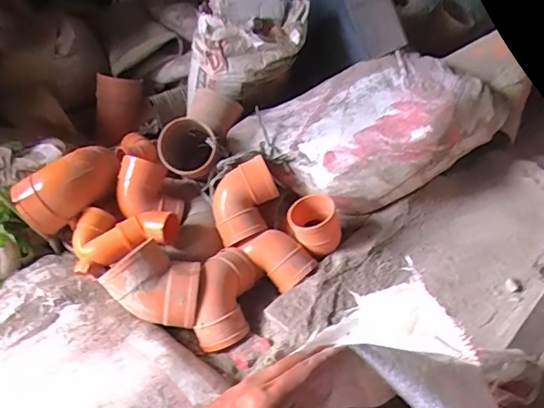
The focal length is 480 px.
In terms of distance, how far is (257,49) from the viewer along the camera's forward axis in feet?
3.609

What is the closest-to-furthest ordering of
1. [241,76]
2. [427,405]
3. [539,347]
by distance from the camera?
[427,405] < [539,347] < [241,76]

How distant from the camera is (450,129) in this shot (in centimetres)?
97.8

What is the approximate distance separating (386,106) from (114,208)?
619 mm

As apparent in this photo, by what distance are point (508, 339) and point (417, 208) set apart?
1.102 feet

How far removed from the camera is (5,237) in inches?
37.34

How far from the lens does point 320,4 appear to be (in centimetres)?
123.9

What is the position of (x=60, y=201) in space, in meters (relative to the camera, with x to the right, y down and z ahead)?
(-0.428, -0.006, 0.964)

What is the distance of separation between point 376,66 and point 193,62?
440mm

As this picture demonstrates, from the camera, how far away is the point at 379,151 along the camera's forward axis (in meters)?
0.953

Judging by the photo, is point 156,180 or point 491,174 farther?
point 491,174

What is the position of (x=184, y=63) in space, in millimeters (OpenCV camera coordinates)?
(-242, -388, 1313)

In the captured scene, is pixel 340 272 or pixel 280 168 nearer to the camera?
pixel 340 272

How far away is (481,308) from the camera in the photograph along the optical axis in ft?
2.705

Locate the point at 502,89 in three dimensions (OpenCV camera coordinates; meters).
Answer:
(0.580, -0.289, 1.195)

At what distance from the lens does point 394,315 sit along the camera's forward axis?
0.550 meters

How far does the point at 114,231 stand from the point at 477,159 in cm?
85.9

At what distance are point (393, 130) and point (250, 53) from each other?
383mm

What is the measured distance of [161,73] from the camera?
131.6 centimetres

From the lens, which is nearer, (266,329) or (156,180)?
(266,329)

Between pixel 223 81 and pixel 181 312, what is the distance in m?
0.560

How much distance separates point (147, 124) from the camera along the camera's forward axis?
1.240m

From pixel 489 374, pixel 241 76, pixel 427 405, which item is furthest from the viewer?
pixel 241 76
